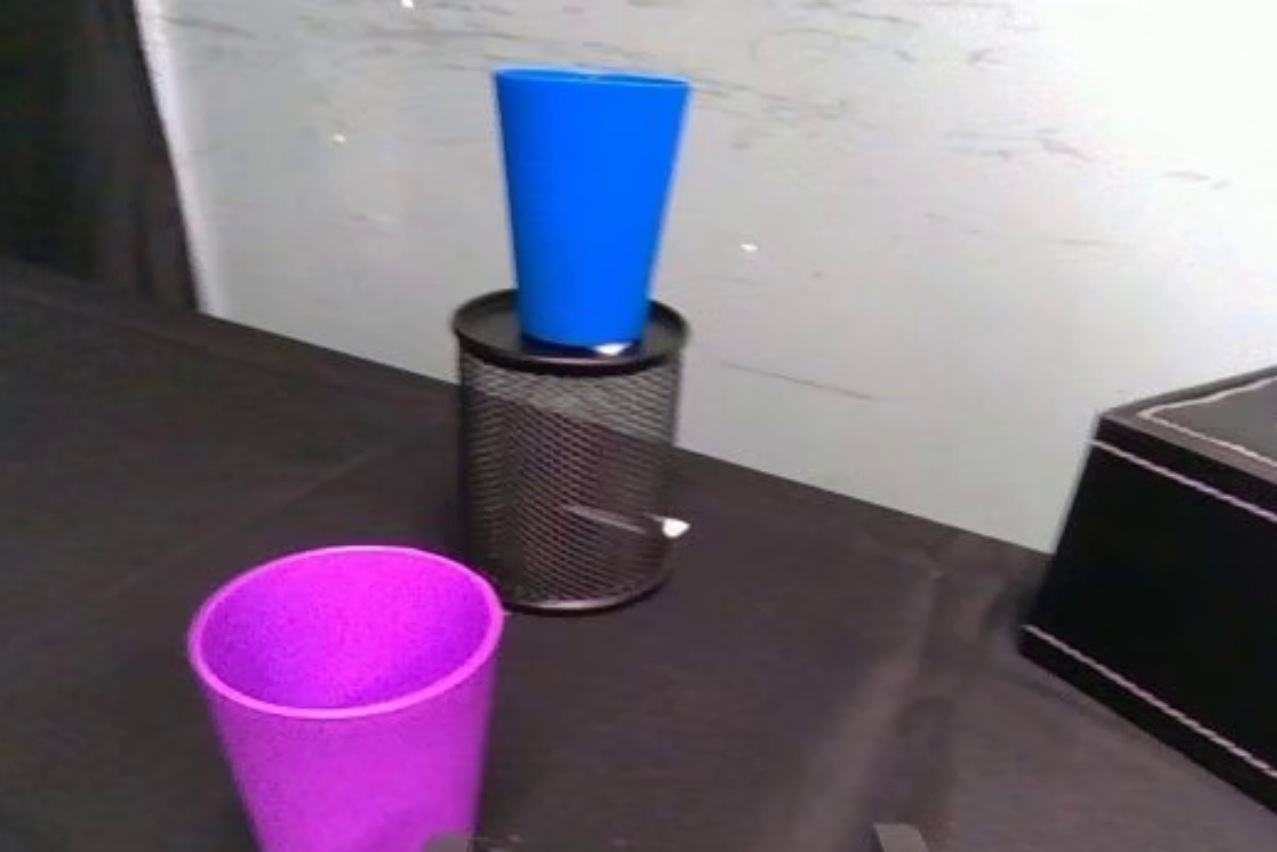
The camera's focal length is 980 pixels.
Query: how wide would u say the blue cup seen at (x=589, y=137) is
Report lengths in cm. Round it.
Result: ~5 cm
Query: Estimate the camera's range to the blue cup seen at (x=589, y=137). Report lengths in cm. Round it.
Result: ~29 cm
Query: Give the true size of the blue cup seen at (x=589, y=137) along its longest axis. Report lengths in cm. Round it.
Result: ~8 cm
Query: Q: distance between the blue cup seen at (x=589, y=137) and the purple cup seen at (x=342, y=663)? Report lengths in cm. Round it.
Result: ~17 cm
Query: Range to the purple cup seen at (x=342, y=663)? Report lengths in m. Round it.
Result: ~0.23 m
